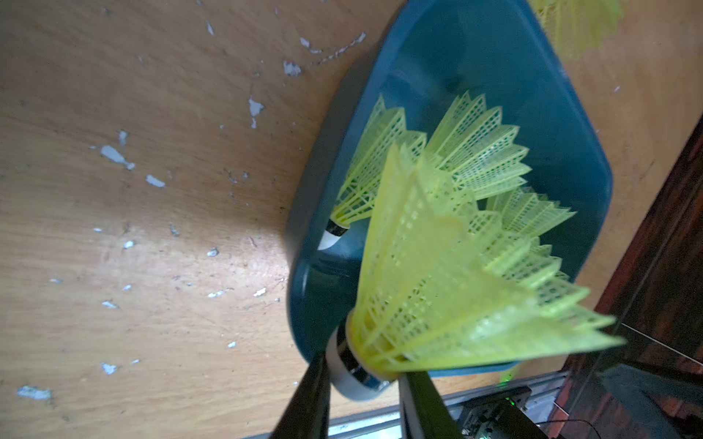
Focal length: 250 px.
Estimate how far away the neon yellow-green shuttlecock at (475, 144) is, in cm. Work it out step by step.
Actual span ≈ 6.7 cm
Endpoints: (444, 115), (518, 186)
Span in pixels = √((518 - 444)² + (186 - 115)²) = 103 px
Distance = focal length · actual span / span in pixels = 250 · 6.7 / 103 = 16.3 cm
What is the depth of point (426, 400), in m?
0.06
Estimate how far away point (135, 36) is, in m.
0.10
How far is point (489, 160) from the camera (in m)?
0.15
